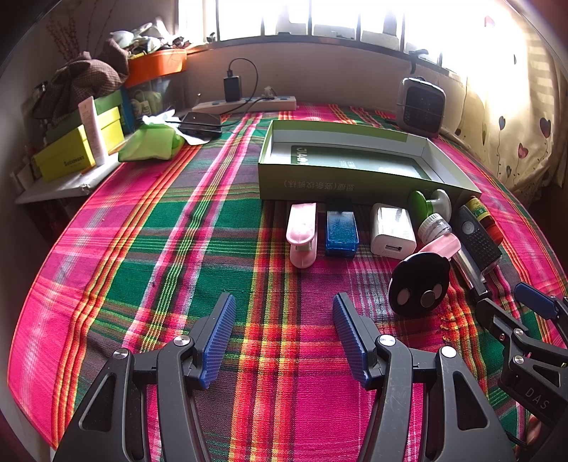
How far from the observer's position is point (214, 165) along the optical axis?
0.249 m

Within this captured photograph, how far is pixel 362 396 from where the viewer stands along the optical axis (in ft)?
0.281

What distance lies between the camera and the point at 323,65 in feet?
1.538

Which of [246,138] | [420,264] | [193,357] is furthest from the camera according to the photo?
[246,138]

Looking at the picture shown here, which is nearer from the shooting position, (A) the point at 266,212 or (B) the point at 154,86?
(A) the point at 266,212

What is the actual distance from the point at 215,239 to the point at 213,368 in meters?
0.106

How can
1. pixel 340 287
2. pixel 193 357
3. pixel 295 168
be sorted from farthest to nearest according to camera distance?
pixel 295 168, pixel 340 287, pixel 193 357

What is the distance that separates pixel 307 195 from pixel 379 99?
572mm

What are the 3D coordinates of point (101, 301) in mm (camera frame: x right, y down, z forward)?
(-137, 45, 118)

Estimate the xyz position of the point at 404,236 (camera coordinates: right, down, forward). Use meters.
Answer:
(0.084, -0.003, 0.135)

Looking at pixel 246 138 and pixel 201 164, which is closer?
pixel 201 164

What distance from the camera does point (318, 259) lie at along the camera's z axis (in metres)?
0.148

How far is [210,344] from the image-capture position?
2.93 inches

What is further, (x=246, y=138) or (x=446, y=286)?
(x=246, y=138)

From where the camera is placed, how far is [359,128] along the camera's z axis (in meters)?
0.264

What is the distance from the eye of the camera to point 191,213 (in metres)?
0.183

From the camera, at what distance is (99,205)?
0.202 meters

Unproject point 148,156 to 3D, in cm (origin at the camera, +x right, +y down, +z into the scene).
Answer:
(-19.3, -12.2, 25.4)

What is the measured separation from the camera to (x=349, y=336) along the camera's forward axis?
0.085 metres

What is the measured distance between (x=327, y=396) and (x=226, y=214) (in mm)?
155

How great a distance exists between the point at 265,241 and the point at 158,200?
0.432ft

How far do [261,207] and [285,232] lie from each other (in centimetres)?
3.7

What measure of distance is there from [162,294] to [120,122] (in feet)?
1.916
